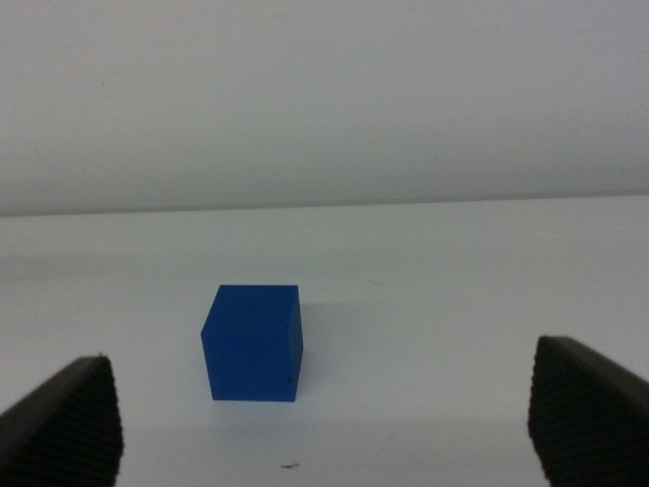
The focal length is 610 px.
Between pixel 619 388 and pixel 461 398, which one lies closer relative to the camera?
pixel 619 388

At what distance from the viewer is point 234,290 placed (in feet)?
1.210

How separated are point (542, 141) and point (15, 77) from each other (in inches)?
20.72

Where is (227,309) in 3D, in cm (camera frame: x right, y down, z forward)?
(-5.6, 3.8, 35.4)

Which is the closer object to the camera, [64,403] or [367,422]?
[64,403]

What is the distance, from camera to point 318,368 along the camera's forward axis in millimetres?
383

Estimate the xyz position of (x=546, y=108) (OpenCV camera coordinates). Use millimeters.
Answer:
(218, -132, 611)

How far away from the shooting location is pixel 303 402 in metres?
0.358

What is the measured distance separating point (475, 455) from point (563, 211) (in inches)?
12.37

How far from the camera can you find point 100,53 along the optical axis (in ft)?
1.902

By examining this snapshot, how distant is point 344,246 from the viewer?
1.700ft

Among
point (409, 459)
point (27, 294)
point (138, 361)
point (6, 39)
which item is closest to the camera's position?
point (409, 459)

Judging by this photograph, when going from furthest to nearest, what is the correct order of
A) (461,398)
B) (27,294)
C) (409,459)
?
(27,294) → (461,398) → (409,459)

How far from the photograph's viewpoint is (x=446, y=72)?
23.31 inches

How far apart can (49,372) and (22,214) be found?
343 millimetres

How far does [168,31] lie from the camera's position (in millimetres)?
570

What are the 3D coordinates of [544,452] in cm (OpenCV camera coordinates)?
(4.1, 3.9, 11.5)

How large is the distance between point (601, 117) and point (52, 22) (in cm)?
53.5

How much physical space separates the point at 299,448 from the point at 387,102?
0.382m

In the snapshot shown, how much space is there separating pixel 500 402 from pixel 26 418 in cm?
31.1

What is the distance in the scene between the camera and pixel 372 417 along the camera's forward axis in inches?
13.65

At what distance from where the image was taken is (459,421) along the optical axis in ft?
1.131

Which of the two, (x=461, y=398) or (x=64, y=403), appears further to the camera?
(x=461, y=398)
